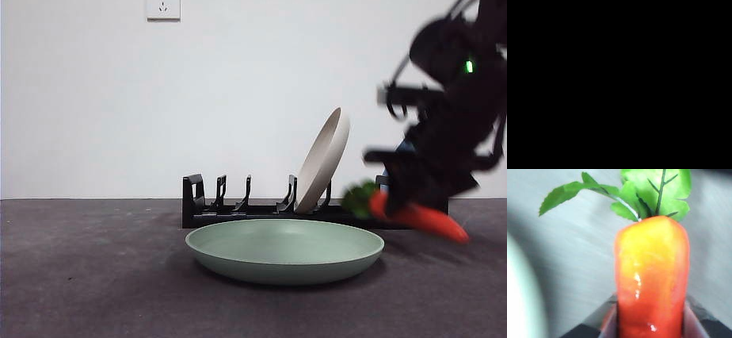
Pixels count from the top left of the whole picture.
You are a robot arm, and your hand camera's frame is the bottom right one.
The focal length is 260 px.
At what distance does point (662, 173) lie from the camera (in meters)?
0.138

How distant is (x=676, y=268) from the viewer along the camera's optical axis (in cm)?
10.7

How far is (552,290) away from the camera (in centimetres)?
17.9

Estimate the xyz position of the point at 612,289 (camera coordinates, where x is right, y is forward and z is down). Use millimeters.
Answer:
(-5, 174, 24)

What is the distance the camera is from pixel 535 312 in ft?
0.580

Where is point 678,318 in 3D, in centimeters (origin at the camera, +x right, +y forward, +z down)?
(2.5, 11.0, 2.8)

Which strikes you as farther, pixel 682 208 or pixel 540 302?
pixel 540 302

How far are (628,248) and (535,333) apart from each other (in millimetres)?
100

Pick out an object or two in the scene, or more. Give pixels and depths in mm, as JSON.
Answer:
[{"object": "carrot", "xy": [651, 286], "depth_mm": 106}]

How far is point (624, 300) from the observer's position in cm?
11.1

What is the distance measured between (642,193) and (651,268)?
0.052 metres

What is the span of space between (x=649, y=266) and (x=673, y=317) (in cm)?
2.4

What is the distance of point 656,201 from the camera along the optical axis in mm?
139

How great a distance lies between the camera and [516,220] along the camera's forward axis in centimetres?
19.5

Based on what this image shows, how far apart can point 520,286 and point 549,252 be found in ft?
0.094

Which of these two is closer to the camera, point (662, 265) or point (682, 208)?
point (662, 265)

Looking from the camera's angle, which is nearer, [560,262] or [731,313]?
[731,313]

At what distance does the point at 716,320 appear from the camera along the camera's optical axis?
10.1cm
